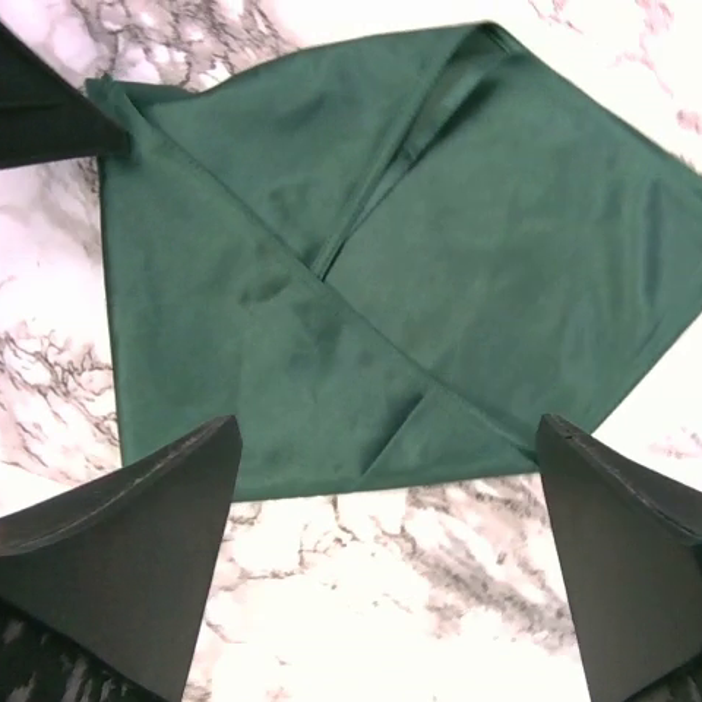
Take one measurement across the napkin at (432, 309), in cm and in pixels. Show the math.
Actual span ≈ 22.8 cm
Opposite edges: (405, 32), (449, 479)
Span in the image = √((449 − 405)² + (479 − 32)²) = 449 px
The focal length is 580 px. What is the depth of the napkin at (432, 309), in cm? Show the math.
Distance from the camera = focal length × actual span / span in the image = 580 × 22.8 / 449 = 29.5 cm
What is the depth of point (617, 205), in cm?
29.4
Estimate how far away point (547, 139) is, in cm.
29.8
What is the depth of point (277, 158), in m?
0.302
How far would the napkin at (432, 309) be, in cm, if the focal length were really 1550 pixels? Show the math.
Distance from the camera = focal length × actual span / span in the image = 1550 × 22.8 / 449 = 78.7 cm
